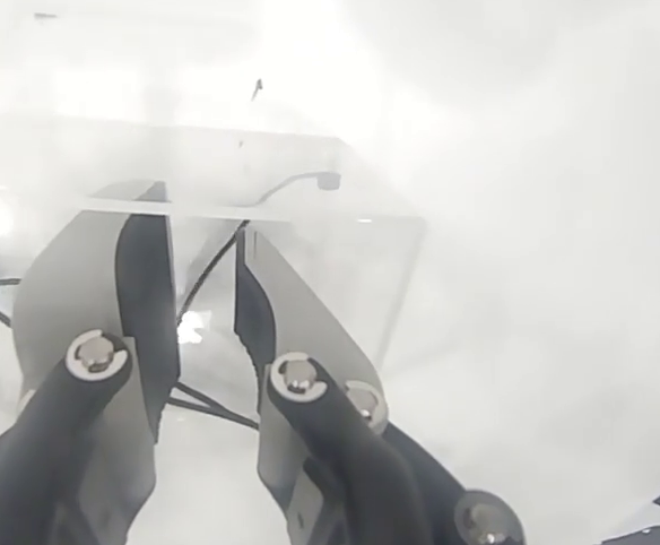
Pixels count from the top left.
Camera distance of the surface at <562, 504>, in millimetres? 237 millimetres.
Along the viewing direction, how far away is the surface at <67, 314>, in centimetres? 9.0 centimetres.
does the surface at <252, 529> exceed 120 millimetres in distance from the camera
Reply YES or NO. YES.
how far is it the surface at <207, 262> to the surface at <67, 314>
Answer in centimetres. 5.7 centimetres.
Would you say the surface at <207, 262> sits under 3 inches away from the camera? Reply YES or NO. NO.
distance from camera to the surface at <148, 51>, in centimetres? 11.3 centimetres.
